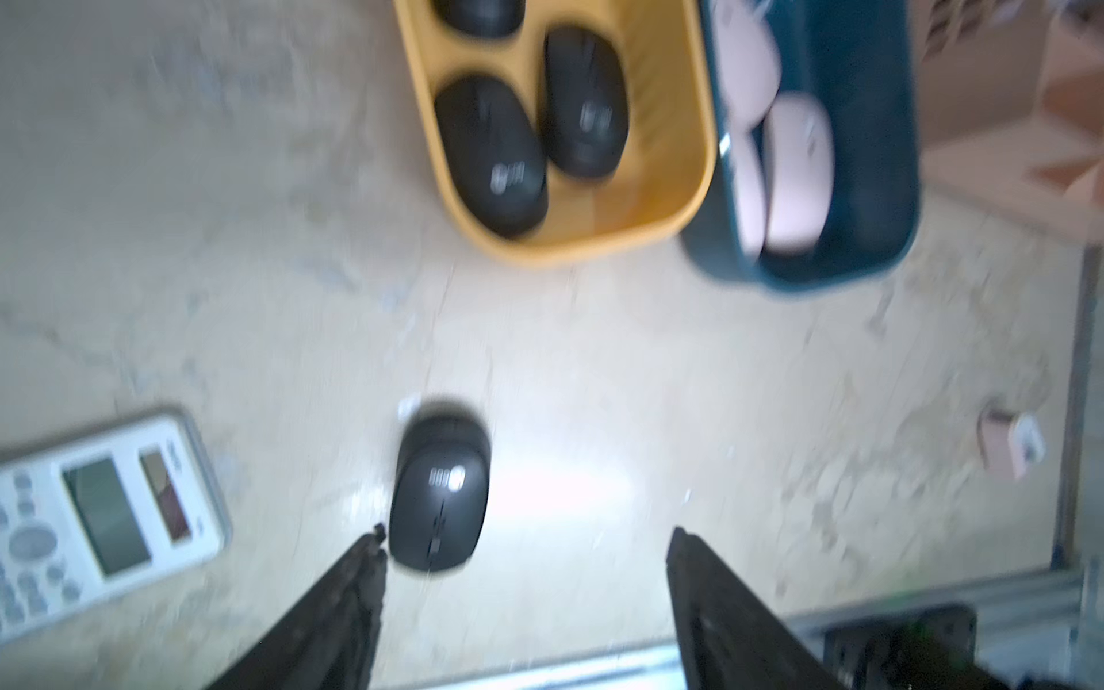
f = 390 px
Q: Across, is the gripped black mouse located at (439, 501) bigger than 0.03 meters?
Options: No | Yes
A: Yes
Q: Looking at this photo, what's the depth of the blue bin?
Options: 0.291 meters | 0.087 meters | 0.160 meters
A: 0.291 meters
